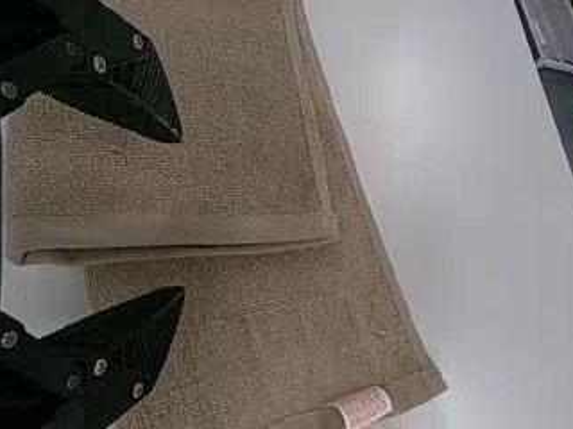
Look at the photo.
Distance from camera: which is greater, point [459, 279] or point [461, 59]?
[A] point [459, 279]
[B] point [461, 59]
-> B
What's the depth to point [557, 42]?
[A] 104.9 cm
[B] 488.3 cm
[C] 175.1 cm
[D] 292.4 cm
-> C
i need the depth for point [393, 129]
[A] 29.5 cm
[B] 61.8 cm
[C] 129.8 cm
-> A
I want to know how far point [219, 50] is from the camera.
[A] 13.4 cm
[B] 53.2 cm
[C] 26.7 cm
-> C
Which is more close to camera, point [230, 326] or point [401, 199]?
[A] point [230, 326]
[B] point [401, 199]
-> A
